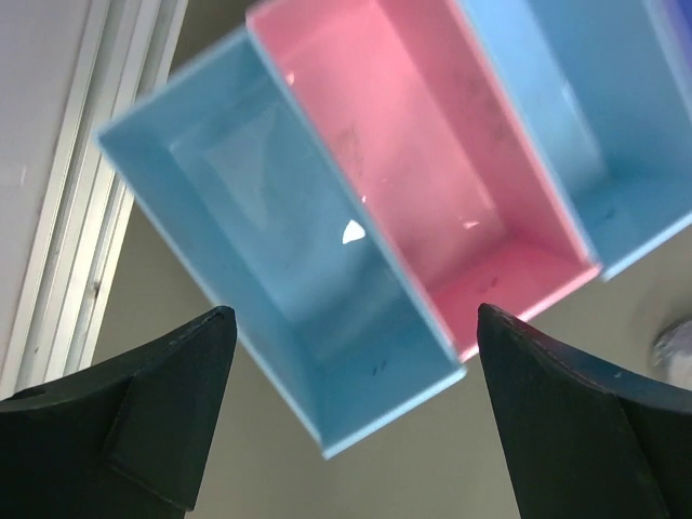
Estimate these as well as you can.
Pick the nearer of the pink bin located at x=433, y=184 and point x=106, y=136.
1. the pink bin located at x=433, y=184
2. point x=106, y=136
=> 2. point x=106, y=136
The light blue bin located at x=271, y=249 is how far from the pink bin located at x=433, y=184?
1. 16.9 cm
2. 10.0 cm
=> 2. 10.0 cm
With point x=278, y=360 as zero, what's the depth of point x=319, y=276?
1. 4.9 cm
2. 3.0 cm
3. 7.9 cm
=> 1. 4.9 cm
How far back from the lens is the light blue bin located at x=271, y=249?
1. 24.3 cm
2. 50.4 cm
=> 1. 24.3 cm
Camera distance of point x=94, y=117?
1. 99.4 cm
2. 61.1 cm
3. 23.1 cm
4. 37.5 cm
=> 3. 23.1 cm
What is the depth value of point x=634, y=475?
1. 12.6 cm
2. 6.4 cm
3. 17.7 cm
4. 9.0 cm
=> 2. 6.4 cm
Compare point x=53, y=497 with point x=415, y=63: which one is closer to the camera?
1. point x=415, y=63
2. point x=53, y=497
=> 2. point x=53, y=497
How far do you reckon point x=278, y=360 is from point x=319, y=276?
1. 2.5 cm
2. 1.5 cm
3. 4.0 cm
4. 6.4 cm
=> 4. 6.4 cm
